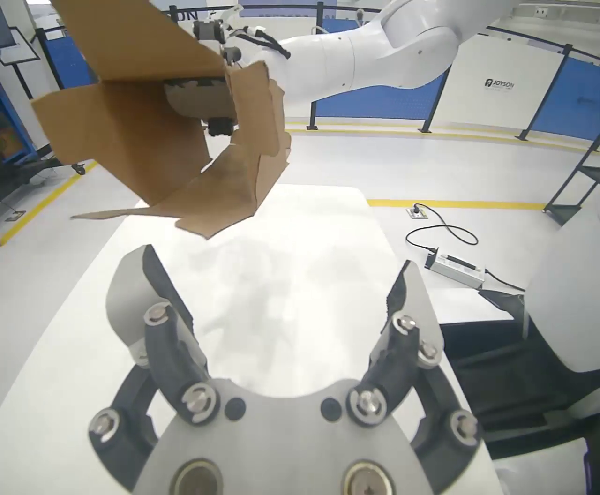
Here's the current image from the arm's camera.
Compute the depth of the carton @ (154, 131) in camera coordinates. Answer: 0.16 metres
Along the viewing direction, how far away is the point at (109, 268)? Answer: 0.40 metres
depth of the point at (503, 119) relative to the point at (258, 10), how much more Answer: 0.54 metres
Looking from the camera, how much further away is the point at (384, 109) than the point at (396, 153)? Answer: 0.37 metres
